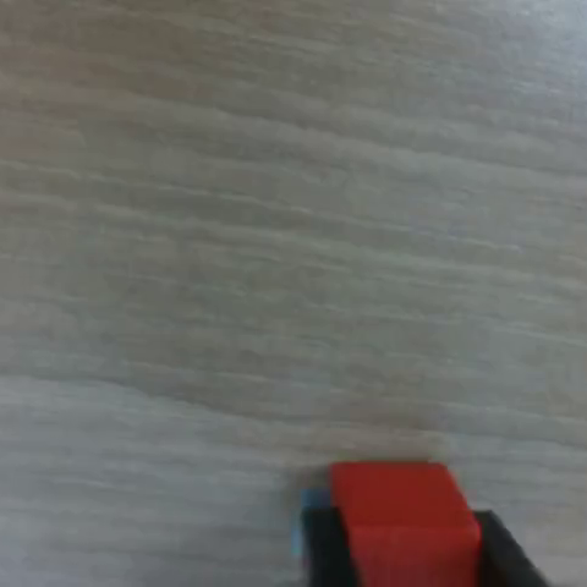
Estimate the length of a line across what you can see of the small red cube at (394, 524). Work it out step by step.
Physical size ≈ 2.5 cm
Edge pixels: (345, 524), (477, 524)
Size in pixels = 477 - 345 = 132 px
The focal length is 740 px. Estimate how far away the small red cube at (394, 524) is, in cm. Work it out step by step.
Depth = focal length · physical size / size in pixels = 740 · 2.5 / 132 = 14.0 cm
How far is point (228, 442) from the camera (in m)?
0.16
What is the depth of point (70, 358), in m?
0.15
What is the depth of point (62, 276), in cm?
15.0
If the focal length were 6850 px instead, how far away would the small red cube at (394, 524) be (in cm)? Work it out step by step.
Depth = focal length · physical size / size in pixels = 6850 · 2.5 / 132 = 129.7 cm
